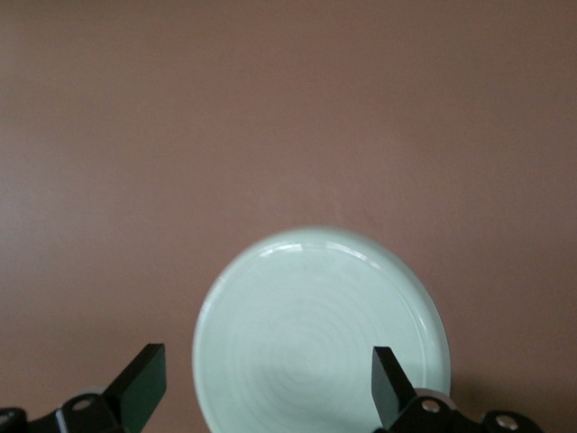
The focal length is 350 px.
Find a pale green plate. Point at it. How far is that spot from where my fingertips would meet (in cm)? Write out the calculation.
Where the fingertips would meet: pixel (269, 352), depth ~ 16.4 cm
Pale green plate: pixel (321, 334), depth ~ 23.3 cm
Forward = object depth - fingertip depth = 23.3 - 16.4 = 6.9 cm
Right of the fingertips ~ 3.0 cm
Down from the fingertips ~ 1.4 cm
Straight-line distance = sqrt(forward**2 + right**2 + down**2) = sqrt(6.9**2 + 3.0**2 + 1.4**2) = 7.7 cm
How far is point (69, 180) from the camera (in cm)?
35.1
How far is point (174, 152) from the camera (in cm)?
31.7
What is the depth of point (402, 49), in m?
0.269
